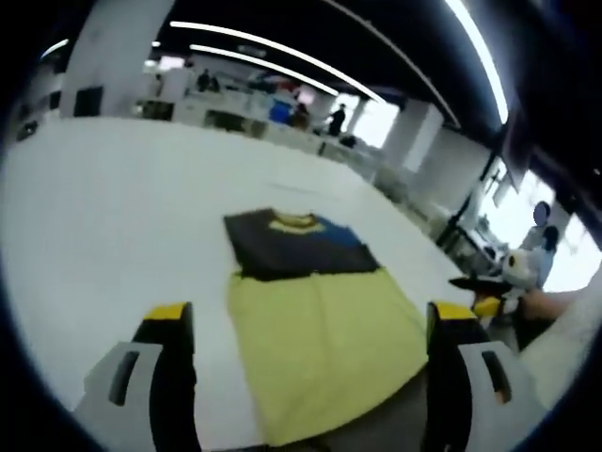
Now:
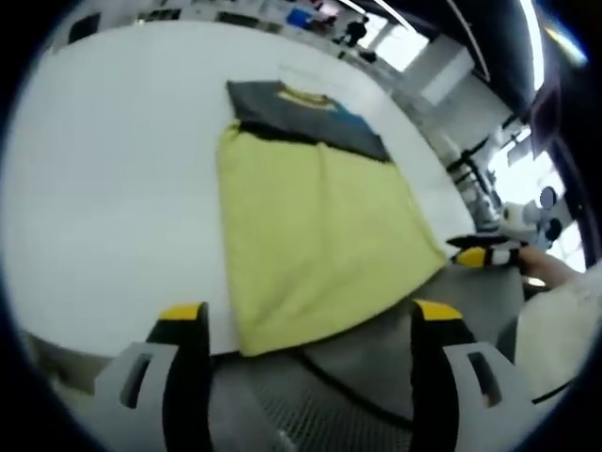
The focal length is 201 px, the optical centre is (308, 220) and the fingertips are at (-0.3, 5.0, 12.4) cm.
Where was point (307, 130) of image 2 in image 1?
[300, 263]
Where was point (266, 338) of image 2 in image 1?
[289, 433]
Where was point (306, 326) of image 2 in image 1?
[318, 422]
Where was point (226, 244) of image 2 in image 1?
[248, 379]
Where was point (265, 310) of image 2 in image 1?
[285, 414]
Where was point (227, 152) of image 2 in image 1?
[235, 299]
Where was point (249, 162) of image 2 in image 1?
[255, 309]
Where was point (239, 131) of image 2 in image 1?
[242, 277]
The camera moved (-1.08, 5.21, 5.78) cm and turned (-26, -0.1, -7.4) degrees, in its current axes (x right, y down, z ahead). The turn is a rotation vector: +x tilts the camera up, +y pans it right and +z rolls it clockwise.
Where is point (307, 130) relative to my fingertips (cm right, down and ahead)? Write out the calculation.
In image 1: (300, 263)
Lens distortion: too large to triangulate
Estimated depth ~ 28.3 cm
Right of the camera ~ -0.3 cm
Down from the camera ~ -13.7 cm
Offset = (right, down, depth) - fingertips = (-0.3, -13.7, 28.3) - (-0.3, 5.0, 12.4) = (0.0, -18.7, 15.9) cm
Between the fingers? no
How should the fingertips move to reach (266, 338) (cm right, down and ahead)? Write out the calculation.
In image 1: (289, 433)
Lens distortion: too large to triangulate
Estimated depth ~ 13.2 cm
Right of the camera ~ -3.2 cm
Down from the camera ~ 9.0 cm
Offset = (right, down, depth) - fingertips = (-3.2, 9.0, 13.2) - (-0.3, 5.0, 12.4) = (-2.9, 4.0, 0.8) cm
Between the fingers? no
